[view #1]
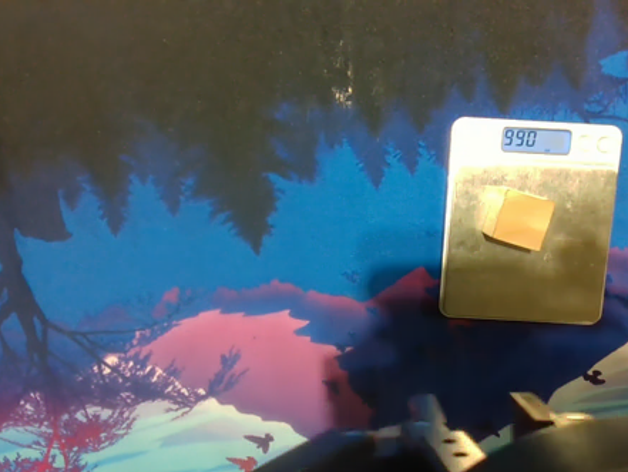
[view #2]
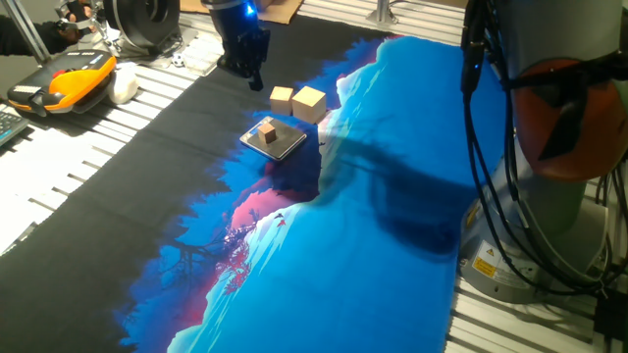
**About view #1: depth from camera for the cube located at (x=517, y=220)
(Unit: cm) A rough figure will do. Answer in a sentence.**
The cube located at (x=517, y=220) lies at roughly 37 centimetres from the camera.

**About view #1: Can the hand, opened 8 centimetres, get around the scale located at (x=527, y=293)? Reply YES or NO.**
NO.

